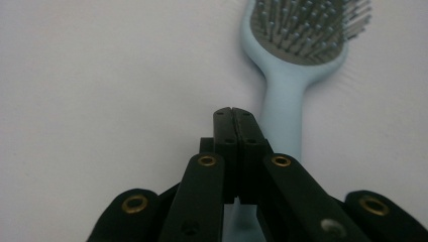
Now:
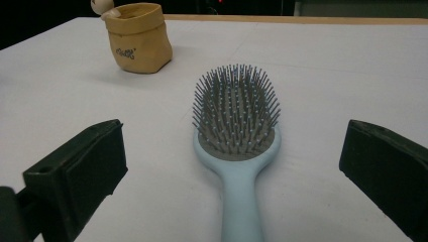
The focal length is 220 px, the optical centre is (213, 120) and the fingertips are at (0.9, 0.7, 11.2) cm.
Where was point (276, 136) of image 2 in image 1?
[344, 50]
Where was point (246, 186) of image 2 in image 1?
[295, 93]
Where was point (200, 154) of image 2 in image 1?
[247, 41]
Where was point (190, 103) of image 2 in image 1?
out of view
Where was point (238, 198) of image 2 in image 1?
[282, 104]
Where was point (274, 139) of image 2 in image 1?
[340, 53]
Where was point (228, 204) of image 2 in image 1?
[268, 107]
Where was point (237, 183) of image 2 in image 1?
[285, 87]
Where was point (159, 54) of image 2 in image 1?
out of view
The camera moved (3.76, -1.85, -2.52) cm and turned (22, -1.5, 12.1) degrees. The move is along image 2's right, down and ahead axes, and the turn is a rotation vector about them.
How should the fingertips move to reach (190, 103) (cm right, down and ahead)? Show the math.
Match in image 1: out of view, so can't triangulate
Depth ≈ 24.8 cm
Right of the camera = (x − centre x) × depth ÷ focal length = (190 − 213) × 24.8 ÷ 220 = -2.6 cm
Down from the camera = (y − centre y) × depth ÷ focal length = (103 − 120) × 24.8 ÷ 220 = -1.9 cm
From the fingertips = (right, down, depth) − fingertips = (-2.6, -1.9, 24.8) − (0.9, 0.7, 11.2) = (-3.5, -2.6, 13.6) cm
Between the fingers? no
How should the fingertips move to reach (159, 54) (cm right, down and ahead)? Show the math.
Match in image 1: out of view, so can't triangulate
Depth ≈ 30.3 cm
Right of the camera = (x − centre x) × depth ÷ focal length = (159 − 213) × 30.3 ÷ 220 = -7.4 cm
Down from the camera = (y − centre y) × depth ÷ focal length = (54 − 120) × 30.3 ÷ 220 = -9.1 cm
From the fingertips = (right, down, depth) − fingertips = (-7.4, -9.1, 30.3) − (0.9, 0.7, 11.2) = (-8.3, -9.8, 19.1) cm
Between the fingers? no
